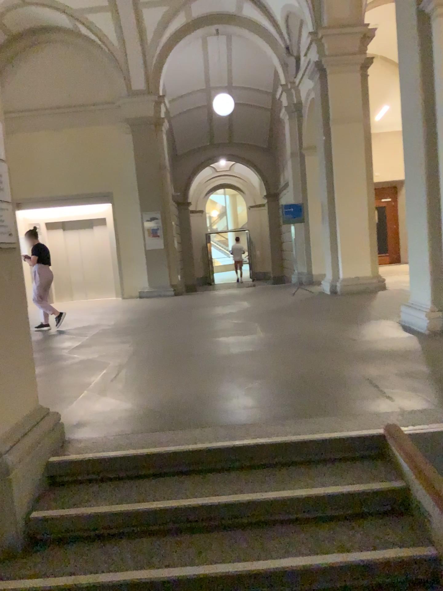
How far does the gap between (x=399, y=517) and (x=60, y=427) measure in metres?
1.88

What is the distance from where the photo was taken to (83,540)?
2318 mm

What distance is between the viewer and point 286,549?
6.99 feet

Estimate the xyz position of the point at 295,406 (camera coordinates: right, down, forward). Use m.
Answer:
(0.47, 0.73, 3.17)

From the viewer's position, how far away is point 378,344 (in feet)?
15.3

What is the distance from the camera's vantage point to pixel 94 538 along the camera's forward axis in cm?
233

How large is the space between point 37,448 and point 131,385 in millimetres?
1442

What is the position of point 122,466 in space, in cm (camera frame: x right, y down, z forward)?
(-53, 91, 260)

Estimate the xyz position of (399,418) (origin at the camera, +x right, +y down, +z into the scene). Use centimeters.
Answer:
(101, 71, 280)

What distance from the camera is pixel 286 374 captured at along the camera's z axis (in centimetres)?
395

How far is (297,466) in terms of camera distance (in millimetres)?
2576

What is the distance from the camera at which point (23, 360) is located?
8.65 feet

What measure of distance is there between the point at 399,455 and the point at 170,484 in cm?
113

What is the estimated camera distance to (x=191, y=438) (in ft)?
9.09

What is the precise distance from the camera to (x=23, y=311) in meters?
2.71

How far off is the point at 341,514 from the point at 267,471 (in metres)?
0.42

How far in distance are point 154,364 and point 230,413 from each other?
5.23ft
